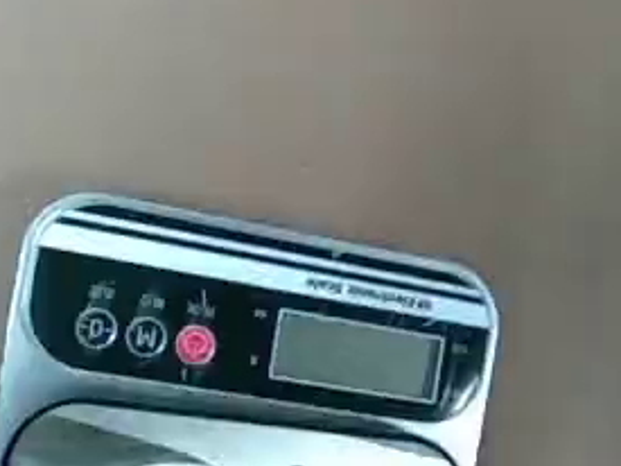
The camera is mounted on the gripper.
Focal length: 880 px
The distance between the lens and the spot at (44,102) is 27.2 centimeters.
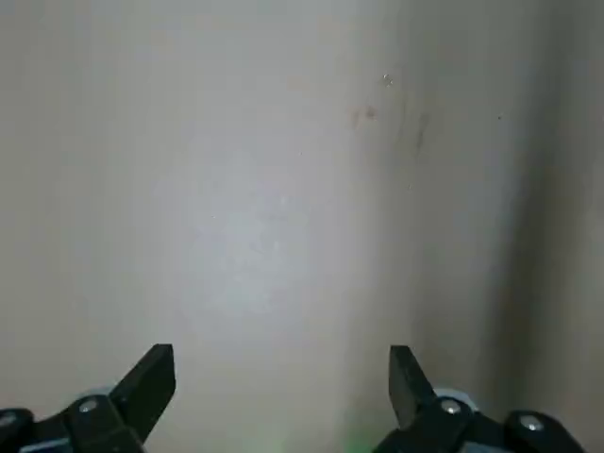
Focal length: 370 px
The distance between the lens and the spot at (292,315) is 62.6 centimeters.
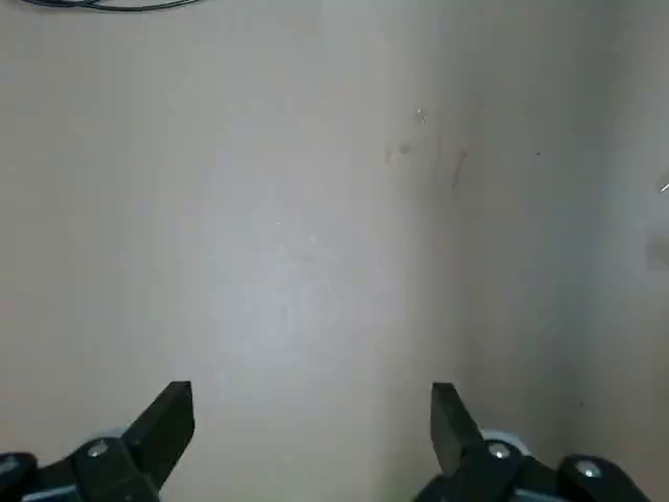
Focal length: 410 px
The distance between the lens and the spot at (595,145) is 57.1 centimeters.
